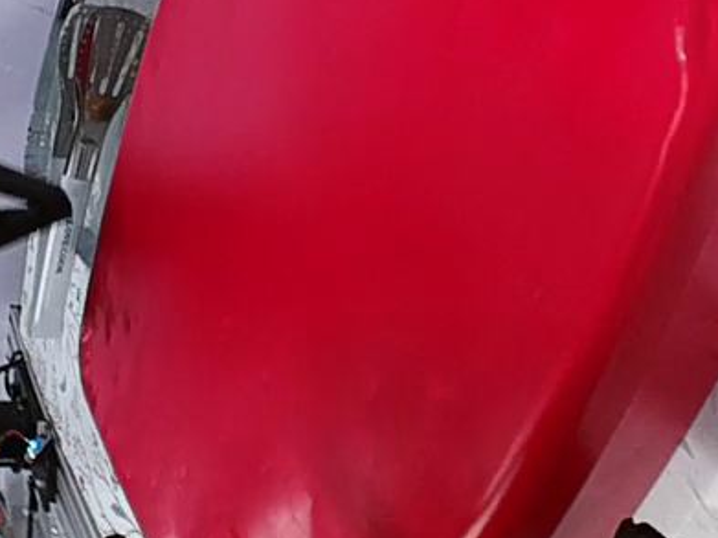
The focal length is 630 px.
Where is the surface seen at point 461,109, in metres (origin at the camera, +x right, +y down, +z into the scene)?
(0.015, -0.023, 0.087)

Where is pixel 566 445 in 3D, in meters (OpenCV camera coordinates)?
(0.026, 0.022, 0.074)

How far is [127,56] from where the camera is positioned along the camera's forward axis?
356 millimetres

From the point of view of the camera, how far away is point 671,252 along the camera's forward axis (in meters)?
0.068

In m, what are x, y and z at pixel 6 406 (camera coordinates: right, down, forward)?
(-0.350, 0.139, 0.547)

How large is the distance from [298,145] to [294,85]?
0.53 inches

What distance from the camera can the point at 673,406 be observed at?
9.9 cm

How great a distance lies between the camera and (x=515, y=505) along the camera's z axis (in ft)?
0.250

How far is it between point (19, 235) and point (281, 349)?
182 mm

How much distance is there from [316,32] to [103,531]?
408mm

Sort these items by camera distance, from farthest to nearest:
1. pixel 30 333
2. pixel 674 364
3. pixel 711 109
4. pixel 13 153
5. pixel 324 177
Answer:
pixel 13 153 > pixel 30 333 > pixel 324 177 > pixel 674 364 > pixel 711 109

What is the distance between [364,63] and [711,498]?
0.362 feet

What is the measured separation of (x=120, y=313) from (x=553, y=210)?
152 mm

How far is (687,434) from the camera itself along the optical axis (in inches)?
4.56

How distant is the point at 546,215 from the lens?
75 millimetres

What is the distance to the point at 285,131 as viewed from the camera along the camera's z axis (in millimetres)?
121

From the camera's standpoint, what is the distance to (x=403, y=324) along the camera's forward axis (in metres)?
0.093

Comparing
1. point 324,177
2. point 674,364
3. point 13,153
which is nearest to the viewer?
point 674,364

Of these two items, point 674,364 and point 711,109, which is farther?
point 674,364

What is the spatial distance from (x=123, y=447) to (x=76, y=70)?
27.9 cm

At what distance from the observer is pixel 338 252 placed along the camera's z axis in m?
0.106

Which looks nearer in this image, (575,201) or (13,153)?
(575,201)

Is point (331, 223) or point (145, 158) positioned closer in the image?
point (331, 223)
